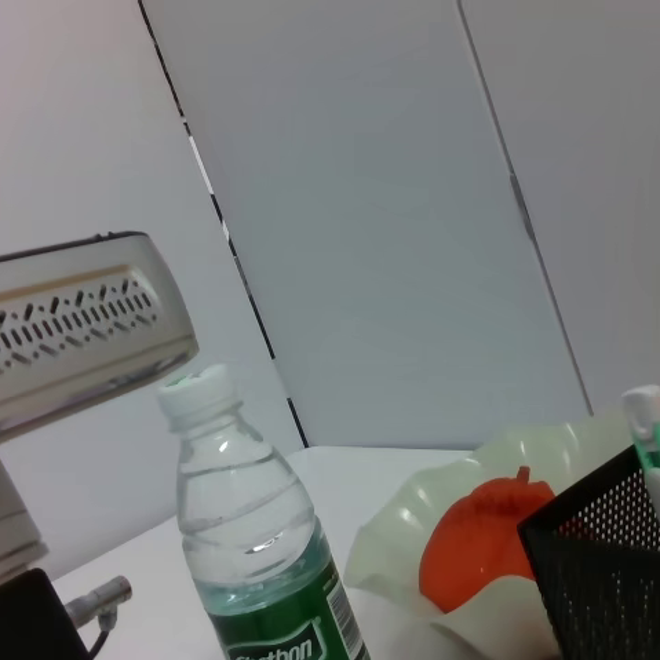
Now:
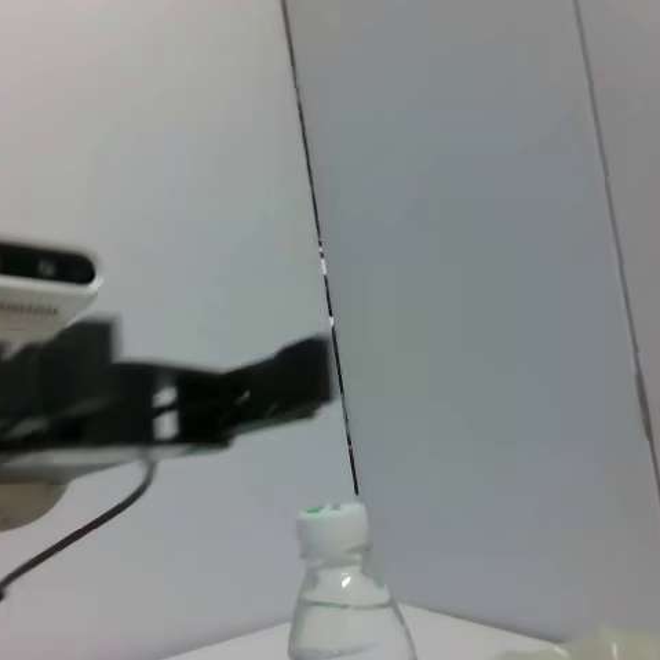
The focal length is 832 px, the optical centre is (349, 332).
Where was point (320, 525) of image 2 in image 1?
[180, 396]
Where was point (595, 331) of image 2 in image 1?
[463, 138]
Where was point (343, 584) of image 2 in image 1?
[221, 448]
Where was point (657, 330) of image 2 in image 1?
[522, 123]
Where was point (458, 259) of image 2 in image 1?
[316, 89]
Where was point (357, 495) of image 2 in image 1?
[271, 353]
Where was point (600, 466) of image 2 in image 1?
[490, 275]
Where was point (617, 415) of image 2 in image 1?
[498, 220]
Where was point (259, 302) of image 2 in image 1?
[123, 176]
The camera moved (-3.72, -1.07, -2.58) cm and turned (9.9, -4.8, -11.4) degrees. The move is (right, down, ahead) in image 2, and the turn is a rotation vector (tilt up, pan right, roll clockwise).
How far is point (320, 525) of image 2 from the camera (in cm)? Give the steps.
Match in image 1: (180, 396)
Lens distortion: small
With the camera's turn undone = (180, 396) rotated by (-9.9, 4.8, 11.4) degrees = (224, 513)
Shift in x = 224 − 320 = -96 px
Pixels from centre = 224 − 349 = -125 px
Depth = (focal length × move right − pixels from centre × move ahead) / shift = (832 × (-3.72) − (-125) × (-2.58)) / (-96) = (-3095.04 − 322.5) / (-96) = -3417.54 / (-96) = 35.6 cm
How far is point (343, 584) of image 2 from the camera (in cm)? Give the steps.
Match in image 1: (221, 448)
Lens distortion: small
With the camera's turn undone = (221, 448) rotated by (-9.9, 4.8, 11.4) degrees = (252, 575)
Shift in x = 252 − 343 = -91 px
Pixels from centre = 252 − 349 = -97 px
Depth = (focal length × move right − pixels from centre × move ahead) / shift = (832 × (-3.72) − (-97) × (-2.58)) / (-91) = (-3095.04 − 250.26) / (-91) = -3345.3 / (-91) = 36.8 cm
